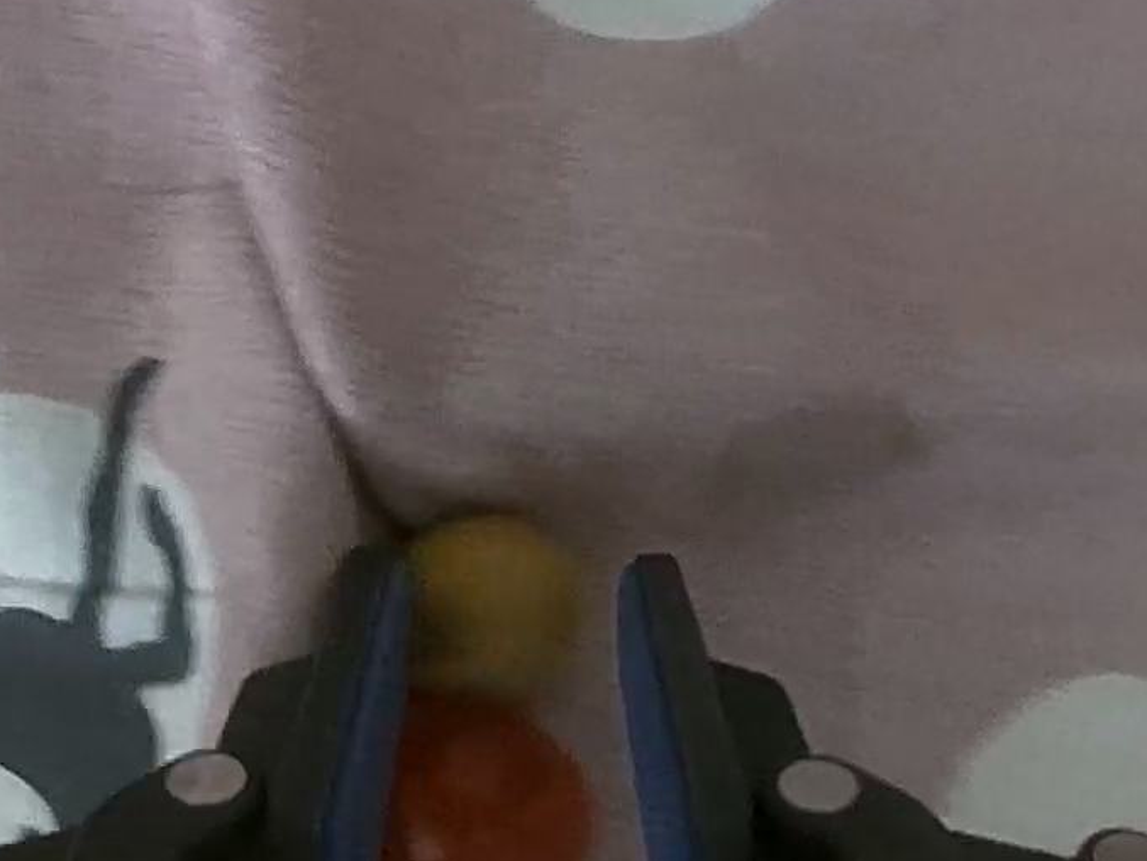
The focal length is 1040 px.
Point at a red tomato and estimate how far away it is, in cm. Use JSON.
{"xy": [483, 826], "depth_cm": 11.2}
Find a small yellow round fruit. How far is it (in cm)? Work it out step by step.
Pixel: (493, 605)
Opposite edges: (493, 514), (493, 700)
Size in pixels = 700 − 514 = 186 px
Actual size ≈ 2.3 cm
Depth = focal length × actual size ÷ size in pixels = 1040 × 2.3 ÷ 186 = 12.9 cm
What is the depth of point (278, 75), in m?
0.108
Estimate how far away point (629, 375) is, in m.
0.128
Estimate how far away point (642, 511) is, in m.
0.134
